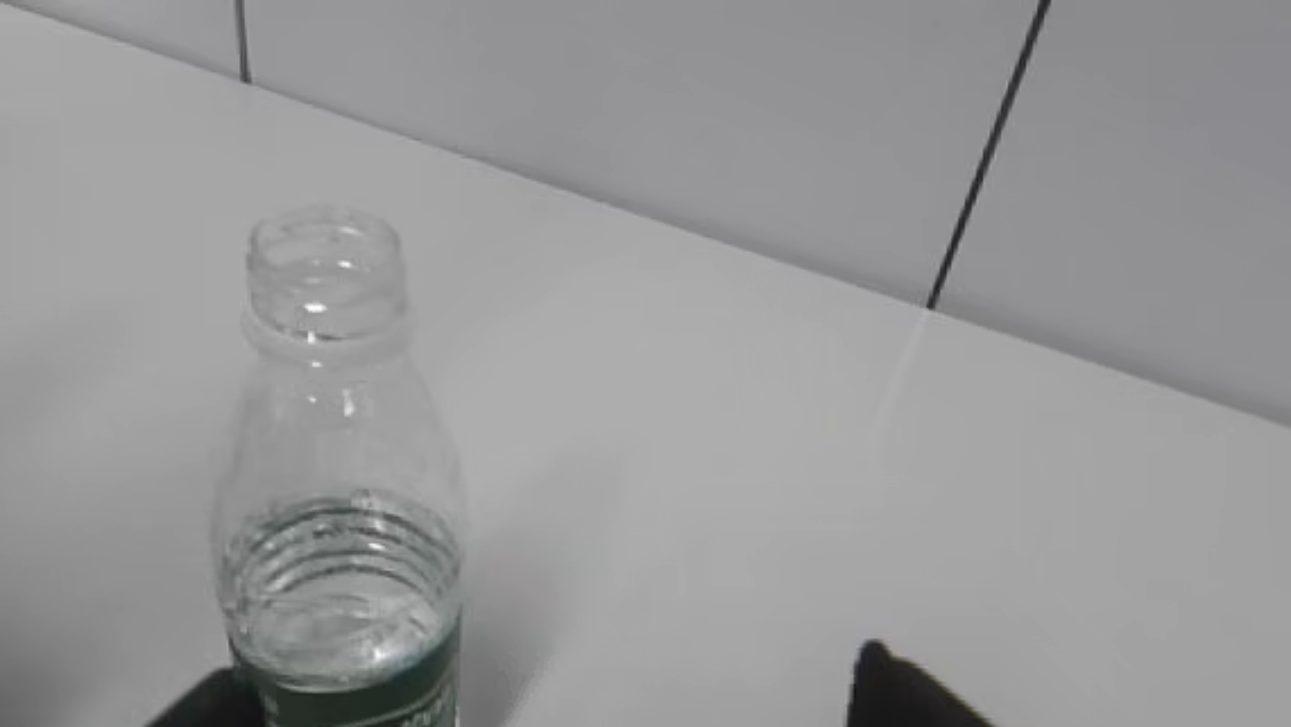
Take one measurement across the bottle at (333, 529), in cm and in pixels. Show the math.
Physical size ≈ 5.4 cm
Opposite edges: (214, 529), (460, 529)
Apparent size = 460 - 214 = 246 px
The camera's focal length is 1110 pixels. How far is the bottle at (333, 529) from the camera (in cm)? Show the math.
Depth = focal length · physical size / apparent size = 1110 · 5.4 / 246 = 24.4 cm
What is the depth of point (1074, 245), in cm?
49.6
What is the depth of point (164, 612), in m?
0.358
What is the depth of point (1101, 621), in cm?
39.3
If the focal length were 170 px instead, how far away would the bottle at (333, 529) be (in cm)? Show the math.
Depth = focal length · physical size / apparent size = 170 · 5.4 / 246 = 3.7 cm
